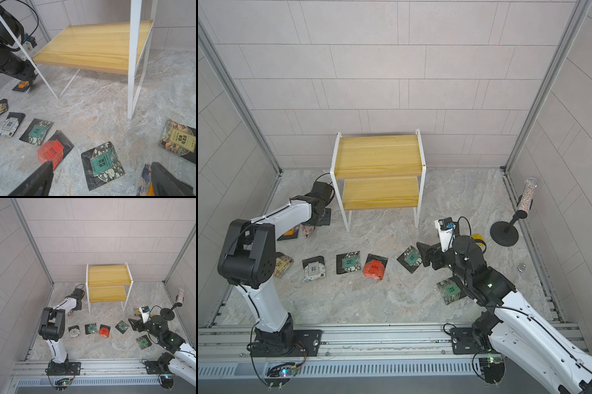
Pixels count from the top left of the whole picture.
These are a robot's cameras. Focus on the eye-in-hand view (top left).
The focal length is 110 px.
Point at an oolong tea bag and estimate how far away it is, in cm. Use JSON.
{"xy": [184, 140], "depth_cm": 25.9}
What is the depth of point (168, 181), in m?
0.070
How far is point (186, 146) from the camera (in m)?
0.252
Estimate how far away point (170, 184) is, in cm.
6.9
